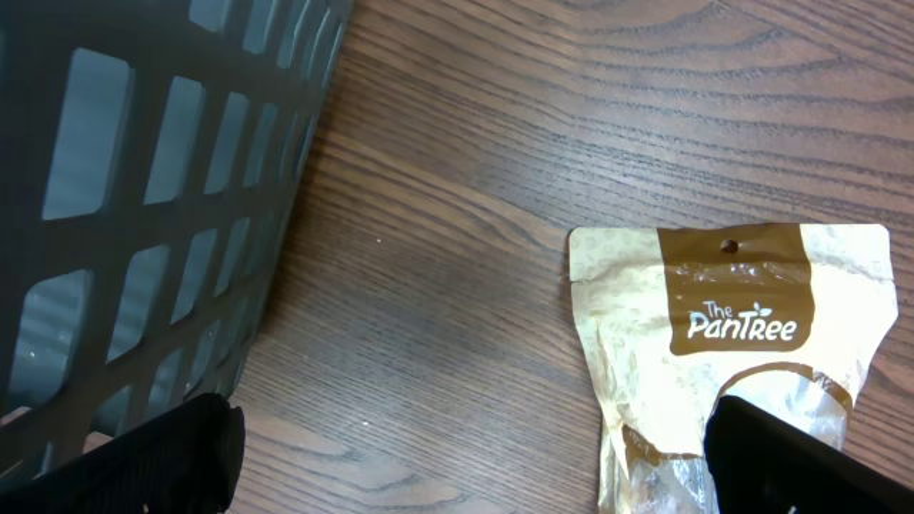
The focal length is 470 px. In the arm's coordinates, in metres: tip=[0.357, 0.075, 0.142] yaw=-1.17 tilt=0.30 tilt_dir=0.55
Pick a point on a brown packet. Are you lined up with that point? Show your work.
Brown packet: pixel (744, 311)
Going straight down, the gripper lands at: (471, 276)
Gap right in the picture ≈ 0.130 m
Gap up in the picture ≈ -0.009 m
Picture right, in the arm's axes = (cos(yaw), sin(yaw)) = (cos(-1.17), sin(-1.17)) = (0.390, -0.921)
Picture up, in the arm's axes = (-sin(yaw), cos(yaw)) = (0.921, 0.390)
Move = gap right · picture right + gap up · picture up = 0.130 · (0.390, -0.921) + (-0.009) · (0.921, 0.390) = (0.042, -0.123) m
Target = tip + move = (0.357, 0.075) + (0.042, -0.123) = (0.399, -0.048) m
Distance to move = √(0.042² + (-0.123)²) = 0.130 m
Lined up (within 0.02 m)? 0.130 ≥ 0.02, so no
